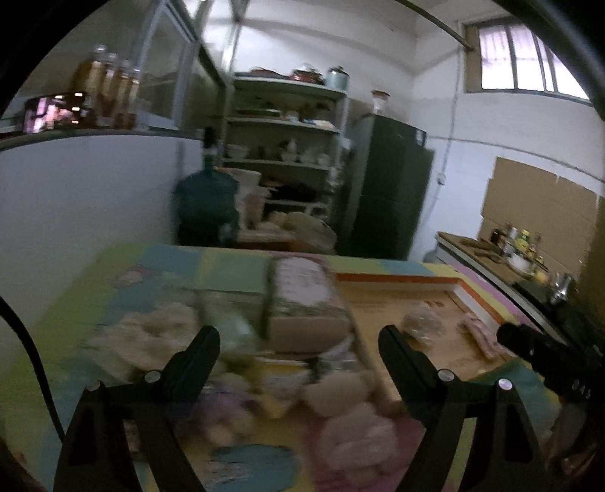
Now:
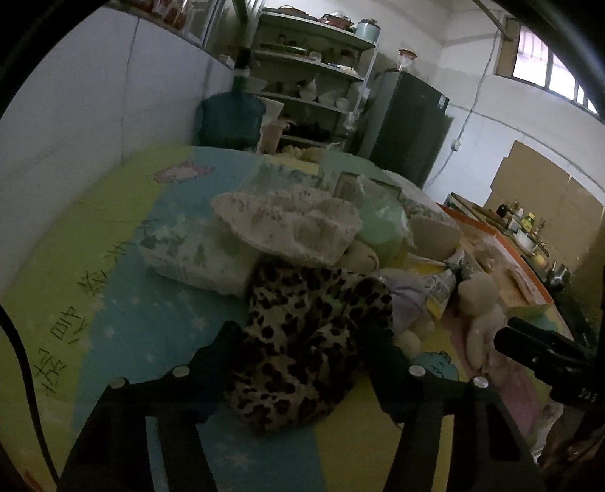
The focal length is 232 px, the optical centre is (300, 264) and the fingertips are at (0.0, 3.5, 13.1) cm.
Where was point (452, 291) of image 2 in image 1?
[299, 393]
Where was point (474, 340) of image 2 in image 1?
[324, 440]
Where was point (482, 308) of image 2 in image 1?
[335, 411]
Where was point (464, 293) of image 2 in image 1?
[308, 396]
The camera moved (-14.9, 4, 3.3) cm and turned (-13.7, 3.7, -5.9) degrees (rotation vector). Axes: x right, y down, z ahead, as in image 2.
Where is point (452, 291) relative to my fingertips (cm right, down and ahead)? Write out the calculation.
Match in image 1: (299, 393)
Lens distortion: too large to triangulate
Depth by eye ≈ 17.6 cm
Right of the camera ≈ 13.7 cm
Down from the camera ≈ 2.5 cm
From the fingertips = (right, down, depth) − fingertips = (13.7, 2.5, 17.6) − (0.0, 3.5, 13.1) = (13.7, -1.0, 4.5) cm
Between the fingers? no
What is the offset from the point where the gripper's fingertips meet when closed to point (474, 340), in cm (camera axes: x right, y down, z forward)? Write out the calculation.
Match in image 1: (324, 440)
Lens distortion: too large to triangulate
Depth by eye ≈ 14.2 cm
Right of the camera ≈ 14.2 cm
Down from the camera ≈ 6.3 cm
From the fingertips = (right, down, depth) − fingertips = (14.2, 6.3, 14.2) − (0.0, 3.5, 13.1) = (14.2, 2.8, 1.1) cm
Between the fingers? no
